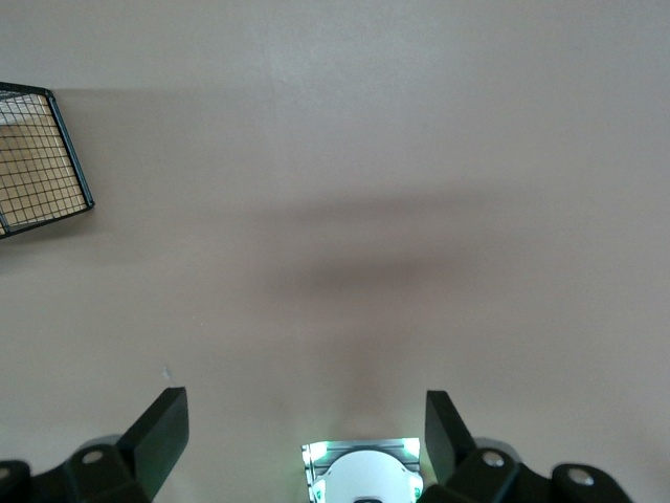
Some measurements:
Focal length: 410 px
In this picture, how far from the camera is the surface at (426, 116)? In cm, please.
50.9 centimetres.
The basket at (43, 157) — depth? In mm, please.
526 millimetres.
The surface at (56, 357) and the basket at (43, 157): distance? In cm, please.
31.6 centimetres.
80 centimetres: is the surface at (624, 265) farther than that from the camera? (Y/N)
N.
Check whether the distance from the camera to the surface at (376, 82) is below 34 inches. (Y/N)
Y.
